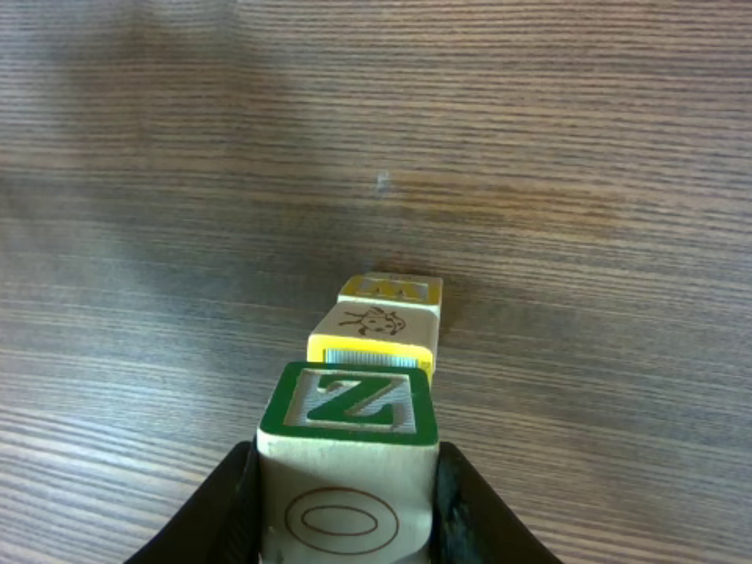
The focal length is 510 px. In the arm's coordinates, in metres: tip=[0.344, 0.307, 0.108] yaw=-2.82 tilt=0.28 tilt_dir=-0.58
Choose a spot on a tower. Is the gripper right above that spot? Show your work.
Tower: at (376, 332)
Where the gripper would land: (346, 466)
Gap right in the picture ≈ 0.001 m
Gap up in the picture ≈ 0.016 m
Picture right, in the arm's axes = (cos(yaw), sin(yaw)) = (cos(-2.82), sin(-2.82)) = (-0.949, -0.316)
Picture up, in the arm's axes = (-sin(yaw), cos(yaw)) = (0.316, -0.949)
Move = gap right × picture right + gap up × picture up = 0.001 × (-0.949, -0.316) + 0.016 × (0.316, -0.949) = (0.004, -0.015) m
Goal = tip + move = (0.344, 0.307) + (0.004, -0.015) = (0.348, 0.292) m
Distance to move = √(0.004² + (-0.015)²) = 0.016 m
Lined up (within 0.02 m)? 0.016 < 0.02, so yes
